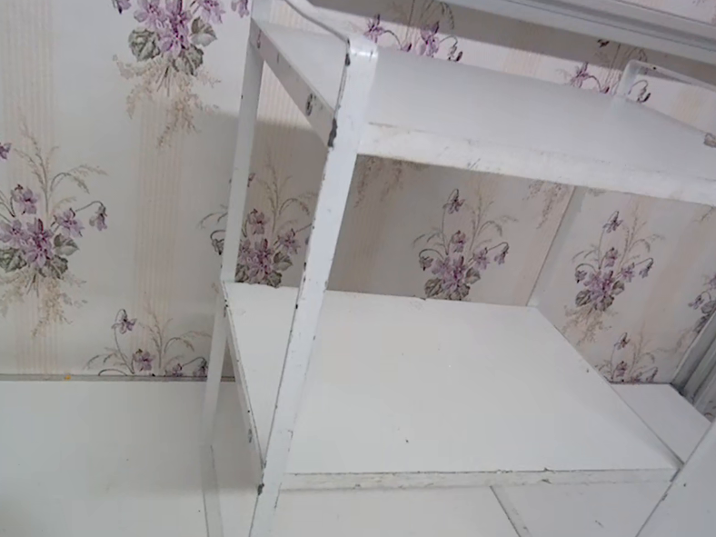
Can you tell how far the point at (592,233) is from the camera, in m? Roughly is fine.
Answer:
0.76 metres
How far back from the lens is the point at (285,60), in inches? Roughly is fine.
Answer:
12 inches
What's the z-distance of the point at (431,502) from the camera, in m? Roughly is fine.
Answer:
0.55 metres
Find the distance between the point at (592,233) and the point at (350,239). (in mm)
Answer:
304 millimetres
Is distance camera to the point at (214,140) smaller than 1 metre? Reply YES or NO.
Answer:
YES
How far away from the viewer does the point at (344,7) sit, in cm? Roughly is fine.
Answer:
55 centimetres
